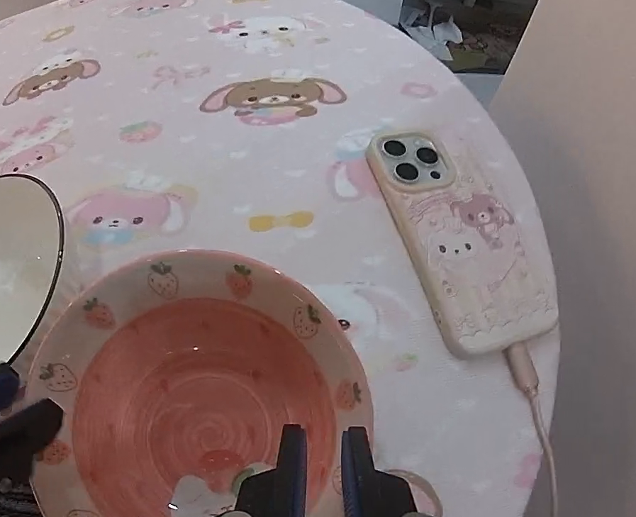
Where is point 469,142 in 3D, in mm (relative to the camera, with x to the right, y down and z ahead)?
(98, -78, 269)

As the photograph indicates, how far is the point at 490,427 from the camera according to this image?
195mm

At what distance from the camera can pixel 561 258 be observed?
404mm

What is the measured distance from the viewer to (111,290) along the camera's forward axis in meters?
0.15

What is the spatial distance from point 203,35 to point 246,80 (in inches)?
3.28

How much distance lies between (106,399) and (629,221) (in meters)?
0.39

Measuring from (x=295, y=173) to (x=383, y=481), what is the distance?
7.98 inches

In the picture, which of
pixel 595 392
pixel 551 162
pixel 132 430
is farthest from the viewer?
pixel 551 162

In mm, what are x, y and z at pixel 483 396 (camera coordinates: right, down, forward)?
(85, 68, 202)

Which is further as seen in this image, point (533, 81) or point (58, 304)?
point (533, 81)

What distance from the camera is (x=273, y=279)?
15.0 centimetres

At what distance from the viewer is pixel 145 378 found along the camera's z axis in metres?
0.17

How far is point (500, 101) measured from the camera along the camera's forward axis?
0.48 metres

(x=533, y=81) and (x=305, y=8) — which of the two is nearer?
(x=305, y=8)

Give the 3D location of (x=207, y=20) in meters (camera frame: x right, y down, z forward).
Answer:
(-0.098, -0.220, 0.345)

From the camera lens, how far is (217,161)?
264 mm

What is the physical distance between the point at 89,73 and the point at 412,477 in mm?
379

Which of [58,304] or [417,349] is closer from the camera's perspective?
[58,304]

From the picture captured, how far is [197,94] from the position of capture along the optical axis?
0.29 m

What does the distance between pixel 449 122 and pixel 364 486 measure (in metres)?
0.27

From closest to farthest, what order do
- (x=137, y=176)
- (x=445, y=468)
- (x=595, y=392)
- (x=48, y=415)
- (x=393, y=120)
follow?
1. (x=48, y=415)
2. (x=445, y=468)
3. (x=137, y=176)
4. (x=393, y=120)
5. (x=595, y=392)

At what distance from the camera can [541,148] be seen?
417 mm

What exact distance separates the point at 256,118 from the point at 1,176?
0.541 ft
